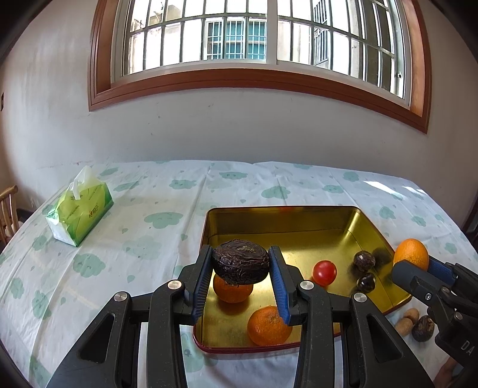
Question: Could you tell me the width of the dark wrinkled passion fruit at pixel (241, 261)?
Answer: 0.034 meters

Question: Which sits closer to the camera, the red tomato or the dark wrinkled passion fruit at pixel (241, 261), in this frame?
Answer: The dark wrinkled passion fruit

